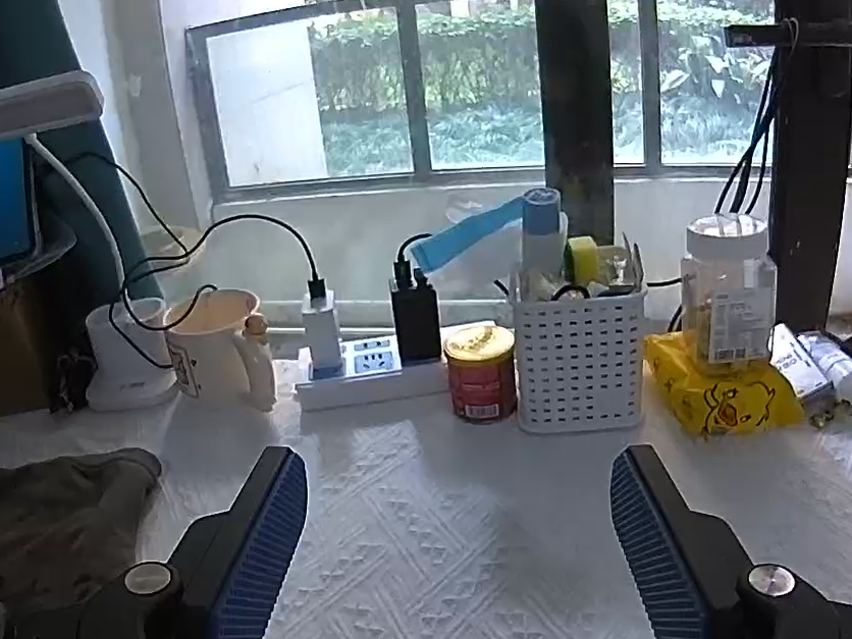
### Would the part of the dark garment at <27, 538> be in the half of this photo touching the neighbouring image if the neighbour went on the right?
No.

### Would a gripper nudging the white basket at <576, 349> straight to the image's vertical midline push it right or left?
Left.

